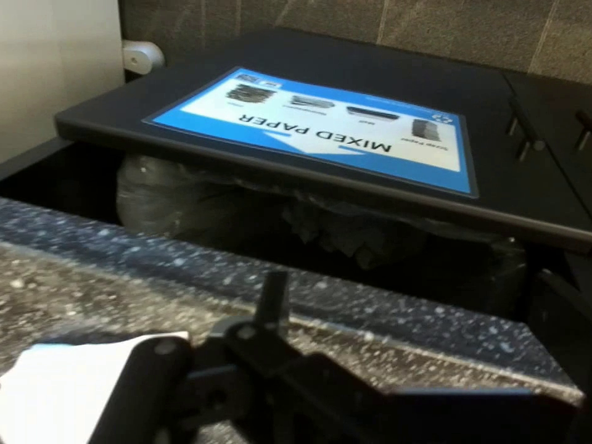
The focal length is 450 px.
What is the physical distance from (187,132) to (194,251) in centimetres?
19.6

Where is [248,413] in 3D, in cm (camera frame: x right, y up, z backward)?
(-1.2, -4.9, -11.6)

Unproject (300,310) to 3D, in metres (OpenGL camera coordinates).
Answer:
(0.002, -0.041, -0.207)

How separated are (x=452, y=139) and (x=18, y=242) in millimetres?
397

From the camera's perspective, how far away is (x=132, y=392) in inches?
3.69

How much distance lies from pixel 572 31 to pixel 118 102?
80.1 centimetres

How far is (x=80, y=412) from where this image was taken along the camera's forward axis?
25.1 cm

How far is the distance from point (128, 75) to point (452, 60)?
729 millimetres

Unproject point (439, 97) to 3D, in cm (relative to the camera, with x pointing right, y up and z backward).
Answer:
(19.5, 16.8, -60.2)

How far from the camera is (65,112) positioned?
0.40 metres

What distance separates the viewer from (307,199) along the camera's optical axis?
40.3 cm

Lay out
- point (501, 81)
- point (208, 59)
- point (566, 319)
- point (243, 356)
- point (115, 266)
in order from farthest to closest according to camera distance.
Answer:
point (501, 81) > point (208, 59) > point (115, 266) > point (566, 319) > point (243, 356)

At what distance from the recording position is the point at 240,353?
108 mm

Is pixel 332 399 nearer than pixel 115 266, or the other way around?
pixel 332 399

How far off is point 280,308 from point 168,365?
0.120 feet

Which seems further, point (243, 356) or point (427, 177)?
point (427, 177)

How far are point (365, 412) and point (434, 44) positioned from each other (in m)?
0.93

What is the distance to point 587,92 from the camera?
764mm

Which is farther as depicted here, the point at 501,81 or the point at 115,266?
the point at 501,81

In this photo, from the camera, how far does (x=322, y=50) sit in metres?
0.77

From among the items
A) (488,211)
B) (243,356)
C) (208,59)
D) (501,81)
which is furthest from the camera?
(501,81)

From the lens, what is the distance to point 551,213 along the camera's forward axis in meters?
0.35

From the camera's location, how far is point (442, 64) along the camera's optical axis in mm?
801
